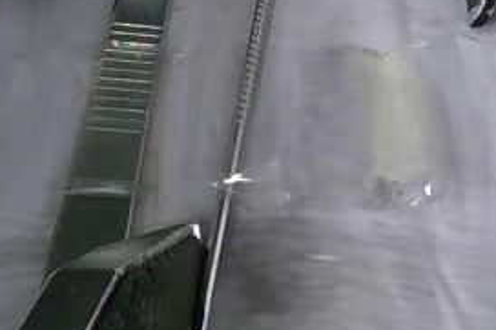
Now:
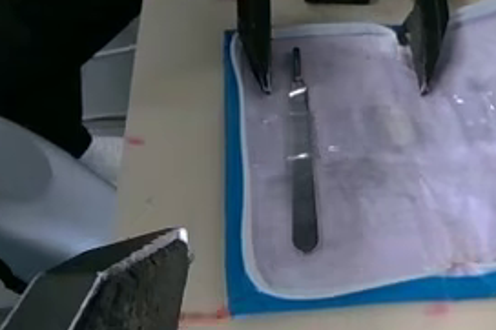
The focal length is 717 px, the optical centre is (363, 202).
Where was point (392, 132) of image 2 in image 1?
[379, 132]
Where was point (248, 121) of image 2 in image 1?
out of view
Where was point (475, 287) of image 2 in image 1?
out of view
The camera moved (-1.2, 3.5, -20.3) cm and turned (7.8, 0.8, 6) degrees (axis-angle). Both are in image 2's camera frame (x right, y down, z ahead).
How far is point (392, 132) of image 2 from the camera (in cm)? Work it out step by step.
Same point in image 1: (379, 132)
Lens distortion: small
Without the rotation = (379, 132) rotated by (-7.8, -0.8, -6) degrees = (367, 229)
Parallax in y = 229 - 132 = 97 px
Pixels from centre = 229 - 202 = 27 px
Depth = (focal length · move down - pixels from centre · move ahead) / parallax = (717 · 3.5 - 27 · (-20.3)) / 97 = (2509.5 - (-548.1)) / 97 = 3057.6 / 97 = 31.5 cm
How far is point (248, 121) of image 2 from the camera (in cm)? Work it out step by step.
Same point in image 1: out of view, so can't triangulate
Estimated depth ≈ 31.5 cm
